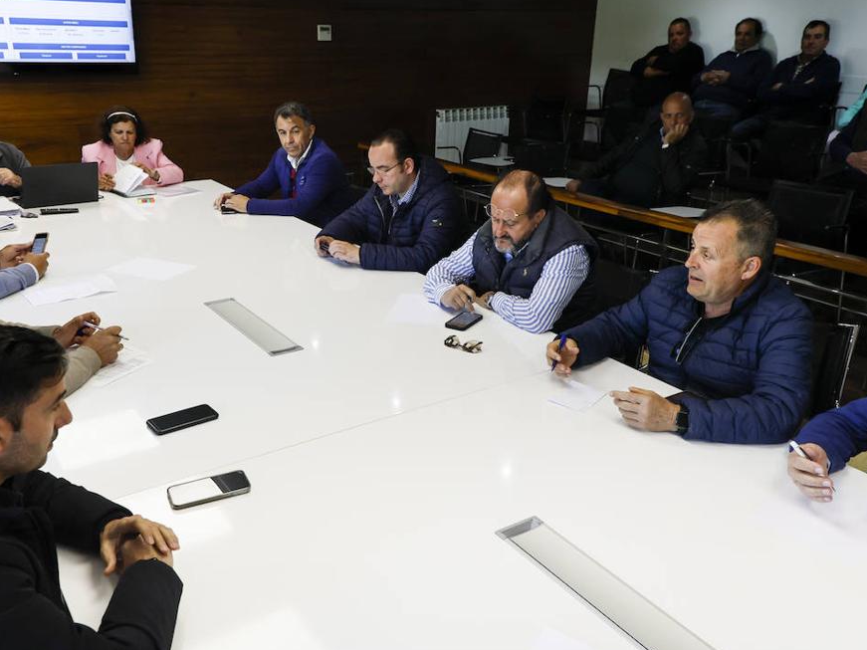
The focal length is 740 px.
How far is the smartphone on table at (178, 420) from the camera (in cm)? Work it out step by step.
Opposite edges: (149, 429), (215, 410)
Physical span ~ 17.7 cm
Apparent span = sqrt((215 - 149)**2 + (429 - 410)**2) = 69 px
Depth = focal length * physical span / apparent span = 740 * 17.7 / 69 = 189.8 cm
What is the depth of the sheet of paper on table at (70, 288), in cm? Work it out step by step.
Opposite edges: (26, 298), (114, 282)
Physical span ~ 34.6 cm
Apparent span = sqrt((114 - 26)**2 + (298 - 282)**2) = 89 px
Depth = focal length * physical span / apparent span = 740 * 34.6 / 89 = 287.7 cm
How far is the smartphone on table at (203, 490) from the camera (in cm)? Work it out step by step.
Opposite edges: (167, 499), (249, 479)
Physical span ~ 18.1 cm
Apparent span = sqrt((249 - 167)**2 + (499 - 479)**2) = 84 px
Depth = focal length * physical span / apparent span = 740 * 18.1 / 84 = 159.5 cm
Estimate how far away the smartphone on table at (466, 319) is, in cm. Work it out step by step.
Opposite edges: (444, 326), (482, 316)
Physical span ~ 13.6 cm
Apparent span = sqrt((482 - 444)**2 + (326 - 316)**2) = 39 px
Depth = focal length * physical span / apparent span = 740 * 13.6 / 39 = 258.1 cm
